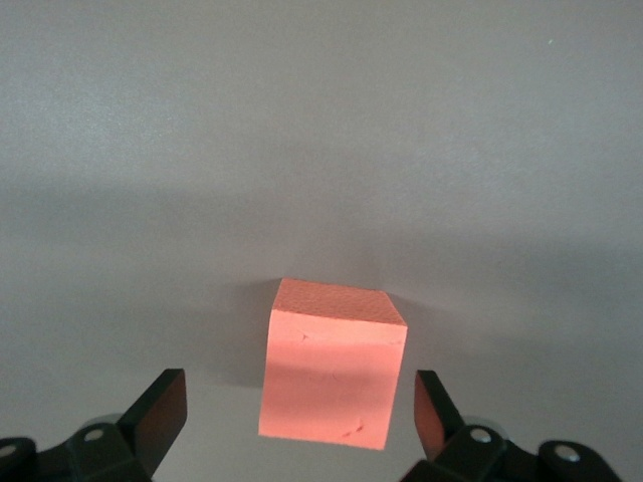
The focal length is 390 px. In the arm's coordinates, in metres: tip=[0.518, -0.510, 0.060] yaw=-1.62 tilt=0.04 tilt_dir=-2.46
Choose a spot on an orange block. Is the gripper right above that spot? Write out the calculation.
Orange block: at (332, 367)
Where the gripper would land: (300, 390)
Error right in the picture ≈ 0.013 m
Error up in the picture ≈ 0.011 m
Picture right, in the arm's axes = (cos(yaw), sin(yaw)) = (cos(-1.62), sin(-1.62)) = (-0.049, -0.999)
Picture up, in the arm's axes = (-sin(yaw), cos(yaw)) = (0.999, -0.049)
Move = error right × picture right + error up × picture up = 0.013 × (-0.049, -0.999) + 0.011 × (0.999, -0.049) = (0.010, -0.014) m
New position = tip + move = (0.518, -0.510) + (0.010, -0.014) = (0.528, -0.524) m
Length of the move = √(0.010² + (-0.014)²) = 0.017 m
Lined up (within 0.02 m)? 0.017 < 0.02, so yes
